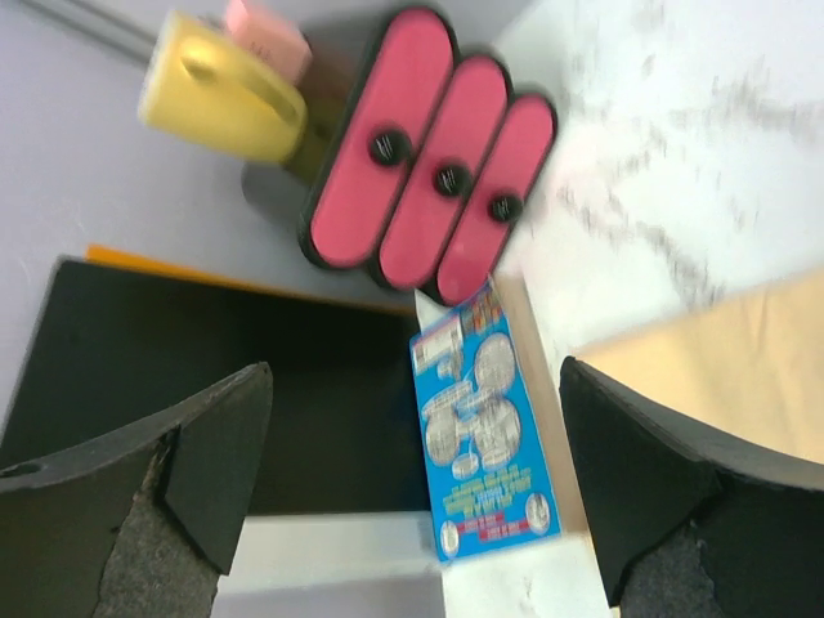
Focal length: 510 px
distance camera to the box at (487, 477) (centimetres) = 37
longest side of the box at (487, 477) (centimetres) = 19
